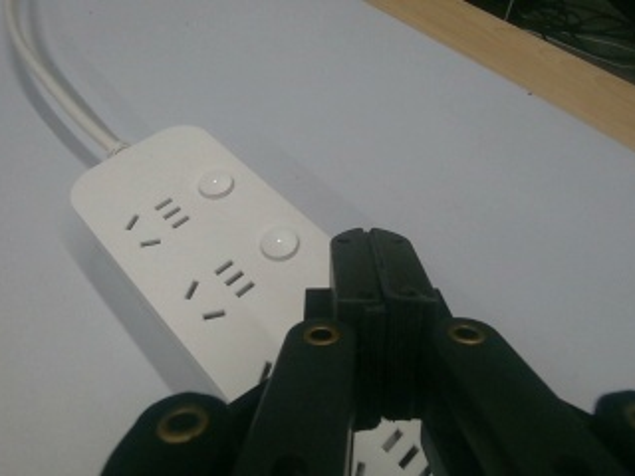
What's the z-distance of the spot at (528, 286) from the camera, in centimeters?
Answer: Roughly 19.2 centimeters from the viewpoint.
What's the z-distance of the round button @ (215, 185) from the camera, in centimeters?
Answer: Roughly 17.9 centimeters from the viewpoint.
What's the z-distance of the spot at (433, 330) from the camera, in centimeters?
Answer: Roughly 7.4 centimeters from the viewpoint.
